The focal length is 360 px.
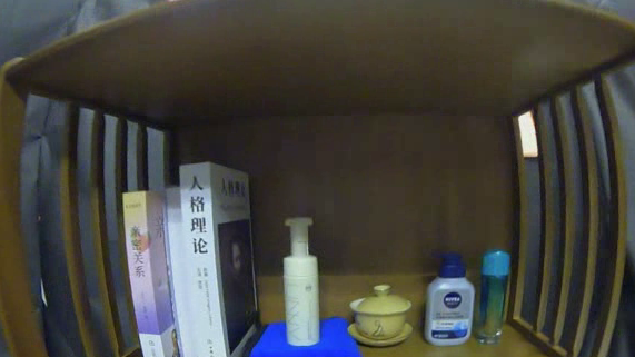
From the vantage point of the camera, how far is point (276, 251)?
53.7cm

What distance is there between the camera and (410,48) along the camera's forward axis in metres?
0.299

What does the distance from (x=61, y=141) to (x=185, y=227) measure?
0.582ft

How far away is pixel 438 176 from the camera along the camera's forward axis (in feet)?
1.738

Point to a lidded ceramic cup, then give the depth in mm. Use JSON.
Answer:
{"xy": [380, 314], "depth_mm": 414}

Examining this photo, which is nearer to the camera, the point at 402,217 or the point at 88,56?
the point at 88,56

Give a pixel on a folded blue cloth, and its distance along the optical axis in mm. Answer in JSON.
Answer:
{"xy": [303, 351], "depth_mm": 361}

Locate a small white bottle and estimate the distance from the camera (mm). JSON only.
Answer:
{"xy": [449, 306], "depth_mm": 416}

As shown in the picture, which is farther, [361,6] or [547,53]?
[547,53]

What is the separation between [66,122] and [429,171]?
1.584ft

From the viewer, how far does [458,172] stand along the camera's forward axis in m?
0.526

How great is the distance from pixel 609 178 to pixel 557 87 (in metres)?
0.145

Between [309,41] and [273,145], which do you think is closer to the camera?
[309,41]

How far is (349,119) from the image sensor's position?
55.5 cm

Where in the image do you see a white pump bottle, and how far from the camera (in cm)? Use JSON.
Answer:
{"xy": [300, 287], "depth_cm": 42.2}

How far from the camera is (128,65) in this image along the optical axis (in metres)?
0.284

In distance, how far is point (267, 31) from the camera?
265mm

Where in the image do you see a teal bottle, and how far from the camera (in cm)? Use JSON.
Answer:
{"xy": [493, 293], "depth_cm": 41.3}

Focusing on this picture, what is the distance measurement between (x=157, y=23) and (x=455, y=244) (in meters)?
0.491

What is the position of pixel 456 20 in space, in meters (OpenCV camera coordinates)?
(0.101, -0.143, 0.235)

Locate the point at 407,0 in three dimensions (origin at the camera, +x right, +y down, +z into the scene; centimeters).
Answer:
(5.9, -14.3, 21.4)

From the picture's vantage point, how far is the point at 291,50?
1.010 feet
